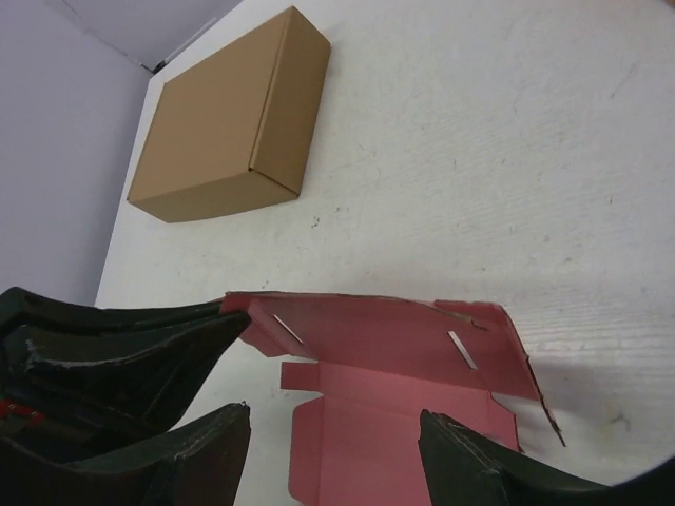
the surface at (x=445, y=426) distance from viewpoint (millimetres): 112
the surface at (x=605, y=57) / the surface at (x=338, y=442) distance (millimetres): 279
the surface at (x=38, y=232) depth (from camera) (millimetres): 635
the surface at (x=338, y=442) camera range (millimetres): 273
